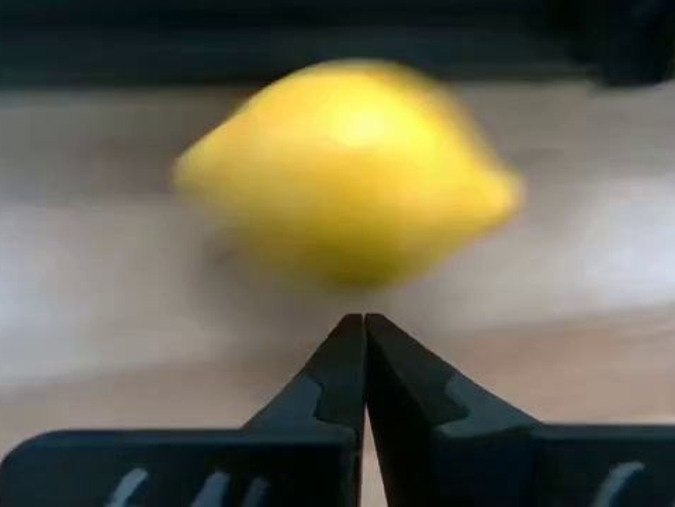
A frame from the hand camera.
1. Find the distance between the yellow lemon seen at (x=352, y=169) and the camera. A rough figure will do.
It's roughly 9 centimeters from the lens.
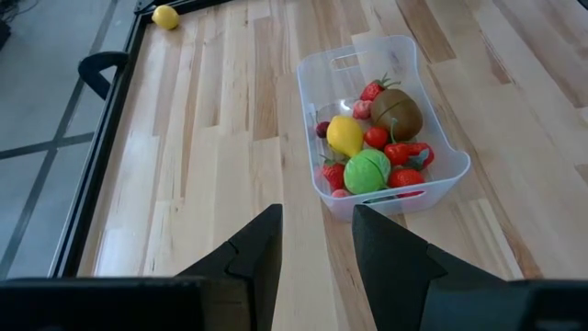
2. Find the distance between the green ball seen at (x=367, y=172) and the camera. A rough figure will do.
It's roughly 30 centimeters from the lens.
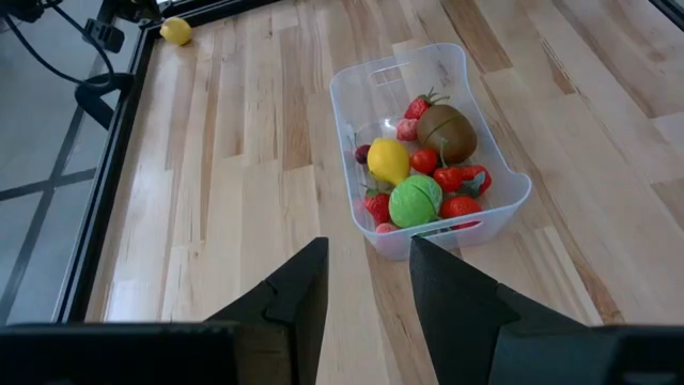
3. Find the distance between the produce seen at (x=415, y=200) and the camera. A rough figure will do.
It's roughly 30 centimeters from the lens.
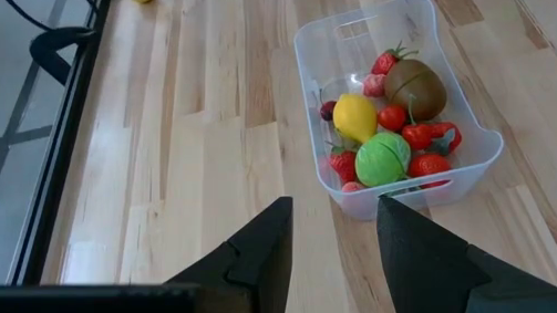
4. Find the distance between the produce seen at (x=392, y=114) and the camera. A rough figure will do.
It's roughly 33 centimeters from the lens.
